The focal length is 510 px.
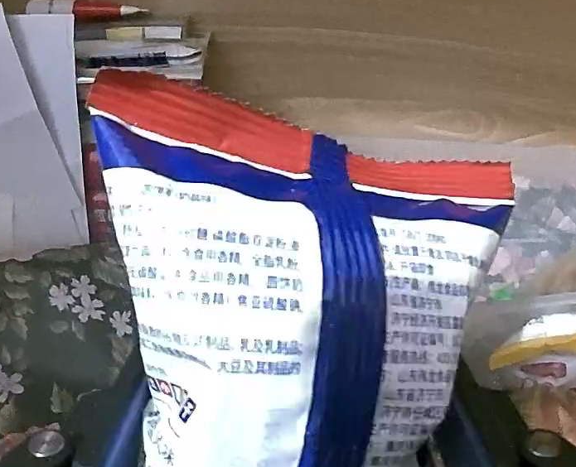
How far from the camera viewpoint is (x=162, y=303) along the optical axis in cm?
7.5

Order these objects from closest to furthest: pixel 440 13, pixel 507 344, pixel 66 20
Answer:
pixel 507 344 < pixel 66 20 < pixel 440 13

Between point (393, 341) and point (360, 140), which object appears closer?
point (393, 341)

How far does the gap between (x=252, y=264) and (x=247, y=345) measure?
0.012 m

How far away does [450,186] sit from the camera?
0.101 m

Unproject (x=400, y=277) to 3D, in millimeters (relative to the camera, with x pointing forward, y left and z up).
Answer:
(83, -19, -7)

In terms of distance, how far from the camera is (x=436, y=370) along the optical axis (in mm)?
84

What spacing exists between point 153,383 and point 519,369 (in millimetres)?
155

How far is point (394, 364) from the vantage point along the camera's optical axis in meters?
0.080

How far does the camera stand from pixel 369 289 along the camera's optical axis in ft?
0.259

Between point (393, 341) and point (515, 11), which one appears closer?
point (393, 341)

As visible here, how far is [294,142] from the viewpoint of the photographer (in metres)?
0.095

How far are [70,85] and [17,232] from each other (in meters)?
0.091

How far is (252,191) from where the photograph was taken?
0.082m

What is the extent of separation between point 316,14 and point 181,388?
0.326 metres

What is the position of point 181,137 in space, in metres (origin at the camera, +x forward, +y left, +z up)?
(0.085, 0.018, 0.016)

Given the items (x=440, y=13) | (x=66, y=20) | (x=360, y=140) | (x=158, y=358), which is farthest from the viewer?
(x=360, y=140)

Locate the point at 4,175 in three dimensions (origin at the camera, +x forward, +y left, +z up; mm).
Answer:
(244, 153, 30)

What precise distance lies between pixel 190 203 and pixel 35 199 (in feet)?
0.732

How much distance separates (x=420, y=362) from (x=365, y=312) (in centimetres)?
1.5

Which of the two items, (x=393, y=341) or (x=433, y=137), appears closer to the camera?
(x=393, y=341)

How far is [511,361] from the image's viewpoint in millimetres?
178

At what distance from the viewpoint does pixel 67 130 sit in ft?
0.827
